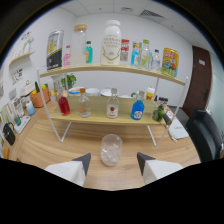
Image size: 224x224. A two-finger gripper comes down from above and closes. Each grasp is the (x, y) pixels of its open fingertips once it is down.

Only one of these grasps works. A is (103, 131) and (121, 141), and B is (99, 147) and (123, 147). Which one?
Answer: B

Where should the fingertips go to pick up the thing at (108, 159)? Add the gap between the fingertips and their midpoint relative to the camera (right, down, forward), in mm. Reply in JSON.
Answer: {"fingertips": [[98, 145], [124, 148]], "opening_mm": 82, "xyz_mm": [-2, 108, 258]}

